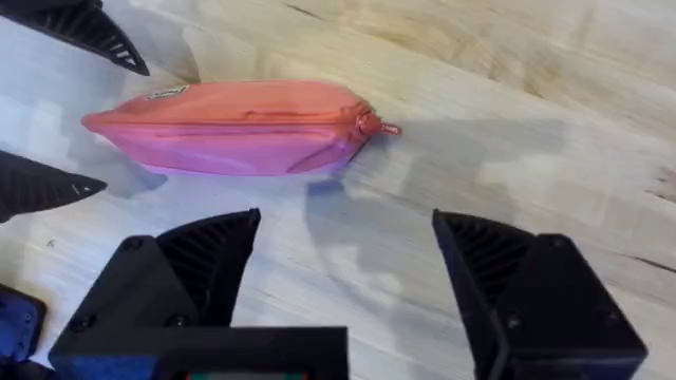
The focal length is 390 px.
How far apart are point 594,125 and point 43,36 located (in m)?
0.536

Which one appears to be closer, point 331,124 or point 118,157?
point 331,124

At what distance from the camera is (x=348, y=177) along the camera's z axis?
375 millimetres

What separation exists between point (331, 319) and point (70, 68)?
0.365m

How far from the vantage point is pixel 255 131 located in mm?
293

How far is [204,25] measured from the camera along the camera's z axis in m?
0.371

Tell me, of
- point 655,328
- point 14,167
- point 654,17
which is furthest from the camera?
point 655,328

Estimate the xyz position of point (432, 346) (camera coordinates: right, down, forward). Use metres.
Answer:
(0.090, 0.162, 0.386)

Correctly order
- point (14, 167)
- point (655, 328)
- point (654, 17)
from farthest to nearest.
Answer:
point (655, 328) → point (654, 17) → point (14, 167)

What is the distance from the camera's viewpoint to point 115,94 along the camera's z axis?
386 mm

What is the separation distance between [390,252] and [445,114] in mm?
142

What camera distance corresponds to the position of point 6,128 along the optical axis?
0.400m

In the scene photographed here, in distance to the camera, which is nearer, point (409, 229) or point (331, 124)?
point (331, 124)

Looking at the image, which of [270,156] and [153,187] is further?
[153,187]

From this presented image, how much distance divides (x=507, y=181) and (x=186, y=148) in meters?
0.283

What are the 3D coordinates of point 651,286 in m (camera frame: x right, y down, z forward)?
(0.287, 0.095, 0.360)

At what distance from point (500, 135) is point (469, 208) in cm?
7.3

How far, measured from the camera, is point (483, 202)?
36.6 centimetres

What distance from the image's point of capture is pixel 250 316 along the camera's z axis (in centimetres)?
39.9

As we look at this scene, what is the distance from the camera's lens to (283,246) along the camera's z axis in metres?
0.388

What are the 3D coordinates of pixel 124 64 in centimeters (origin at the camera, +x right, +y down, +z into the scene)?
(-16.2, -8.9, 28.7)

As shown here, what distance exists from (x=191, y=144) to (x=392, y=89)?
184 millimetres

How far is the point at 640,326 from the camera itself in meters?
0.364
